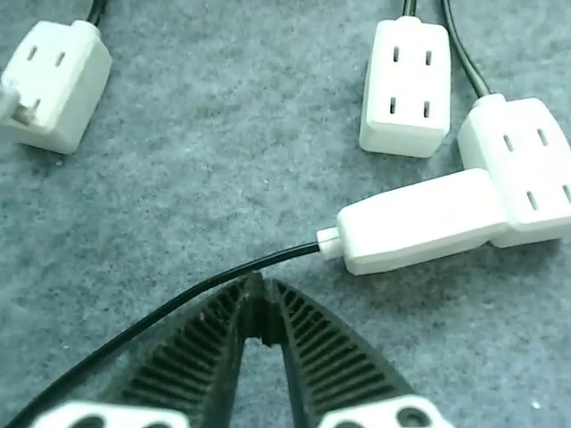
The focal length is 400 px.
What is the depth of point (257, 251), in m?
0.149
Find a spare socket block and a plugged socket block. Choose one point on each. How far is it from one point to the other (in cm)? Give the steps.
Spare socket block: at (407, 77), depth ≈ 14.6 cm
Plugged socket block: at (526, 169), depth ≈ 13.1 cm
Offset in the image plane ≈ 4.9 cm
Depth offset = 14.6 - 13.1 = 1.5 cm
Straight-line distance = √(offset in the image plane² + depth offset²) = √(4.9² + 1.5²) = 5.1 cm
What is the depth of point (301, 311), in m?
0.106
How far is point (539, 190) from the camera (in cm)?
12.8
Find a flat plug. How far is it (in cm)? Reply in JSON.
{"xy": [414, 222], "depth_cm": 12.3}
